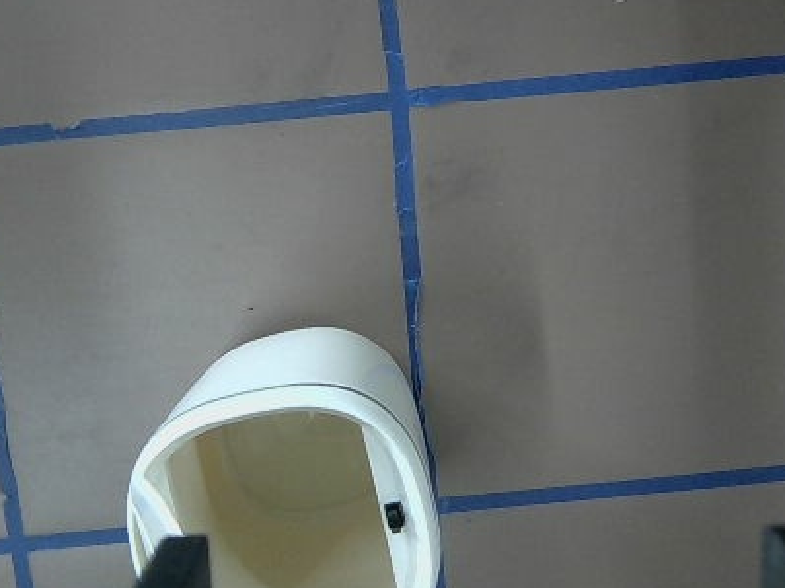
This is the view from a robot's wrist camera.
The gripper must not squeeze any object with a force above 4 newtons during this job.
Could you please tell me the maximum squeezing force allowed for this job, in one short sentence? The maximum squeezing force allowed is 4 newtons.
How far away from the fingertips is the can at x=293, y=370, in cm? Digits only. 25.7
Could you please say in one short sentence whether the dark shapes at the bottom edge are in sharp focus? No, the dark shapes at the bottom edge are blurry.
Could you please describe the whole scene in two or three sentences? A white, rounded, hollow container with a small black part on its inner rim sits near the bottom of the view. The surface around it is a plain greyish brown, marked with strips of blue tape that form a grid. Blurry dark shapes, probably the gripper's fingers, show at the bottom edge.
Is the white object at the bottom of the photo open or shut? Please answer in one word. Open
